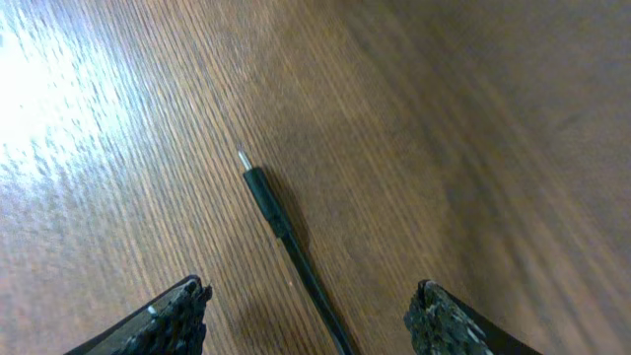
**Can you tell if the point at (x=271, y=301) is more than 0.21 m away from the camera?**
No

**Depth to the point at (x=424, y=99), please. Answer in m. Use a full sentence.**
The range from the camera to the point at (x=424, y=99) is 0.130 m.

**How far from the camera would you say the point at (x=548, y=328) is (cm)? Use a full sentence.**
The range from the camera to the point at (x=548, y=328) is 10.9 cm.

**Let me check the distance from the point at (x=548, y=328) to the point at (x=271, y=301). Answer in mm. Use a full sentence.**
In the real scene, the point at (x=548, y=328) and the point at (x=271, y=301) are separated by 96 mm, point to point.

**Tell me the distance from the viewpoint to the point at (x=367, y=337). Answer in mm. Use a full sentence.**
From the lens, the point at (x=367, y=337) is about 108 mm away.

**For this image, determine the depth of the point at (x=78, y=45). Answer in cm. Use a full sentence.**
From where the picture was taken, the point at (x=78, y=45) is about 13.5 cm away.

